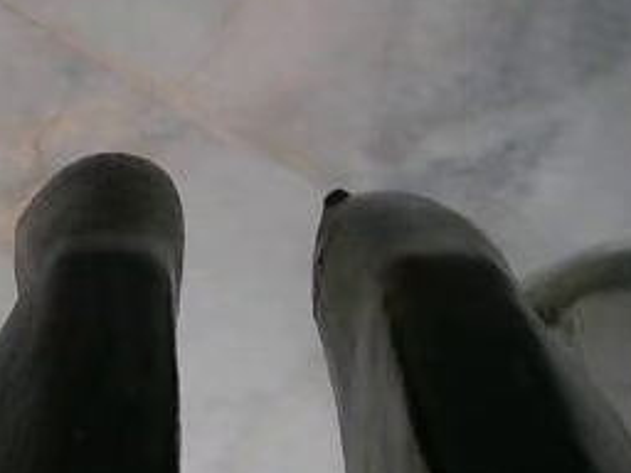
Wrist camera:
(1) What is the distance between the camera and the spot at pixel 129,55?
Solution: 25.1 inches
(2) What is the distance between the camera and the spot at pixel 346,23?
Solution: 25.5 inches
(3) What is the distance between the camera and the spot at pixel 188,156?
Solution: 25.4 inches
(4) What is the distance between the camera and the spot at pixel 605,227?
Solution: 26.3 inches
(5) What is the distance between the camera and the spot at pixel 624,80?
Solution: 26.2 inches
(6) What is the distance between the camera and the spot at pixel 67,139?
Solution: 25.1 inches
